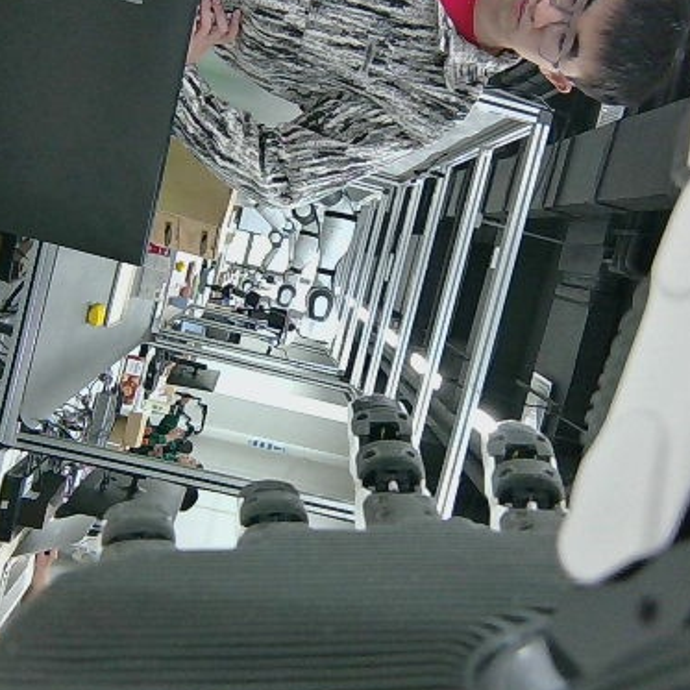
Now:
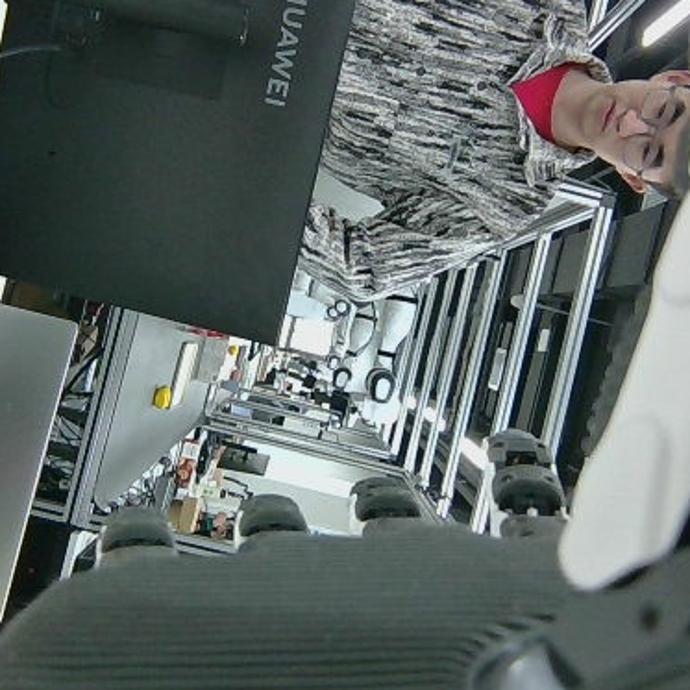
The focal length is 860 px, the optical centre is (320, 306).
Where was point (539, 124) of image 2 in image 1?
[460, 25]
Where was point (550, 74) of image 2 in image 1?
out of view
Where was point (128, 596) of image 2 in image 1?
on the gripper
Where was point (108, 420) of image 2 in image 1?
[33, 337]
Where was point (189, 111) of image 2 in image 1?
[39, 8]
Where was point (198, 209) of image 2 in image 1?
[53, 117]
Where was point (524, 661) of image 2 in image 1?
on the gripper
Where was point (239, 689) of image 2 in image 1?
on the gripper
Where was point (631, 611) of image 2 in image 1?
on the gripper
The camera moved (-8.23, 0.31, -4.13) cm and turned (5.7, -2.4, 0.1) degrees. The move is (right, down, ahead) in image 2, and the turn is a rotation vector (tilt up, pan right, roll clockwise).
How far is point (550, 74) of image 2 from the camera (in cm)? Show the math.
Match in image 1: out of view, so can't triangulate
Depth ≈ 133.9 cm
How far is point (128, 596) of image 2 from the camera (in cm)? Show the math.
Match in image 1: it moves with the camera, so can't triangulate
Depth ≈ 9.7 cm
